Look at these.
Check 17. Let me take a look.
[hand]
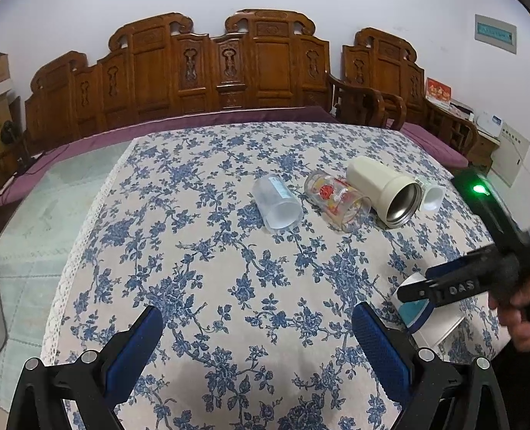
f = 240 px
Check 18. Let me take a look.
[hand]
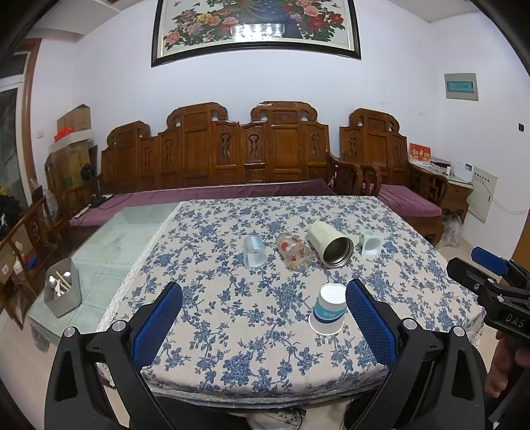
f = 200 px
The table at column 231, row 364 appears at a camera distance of 28.5 cm.
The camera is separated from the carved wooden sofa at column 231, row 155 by 151.7 cm.
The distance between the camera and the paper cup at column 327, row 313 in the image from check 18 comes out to 31.1 cm.
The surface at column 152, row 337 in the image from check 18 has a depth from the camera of 7.2 cm.
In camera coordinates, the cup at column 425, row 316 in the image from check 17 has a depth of 19.5 cm.
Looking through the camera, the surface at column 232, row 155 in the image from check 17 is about 54.4 cm away.
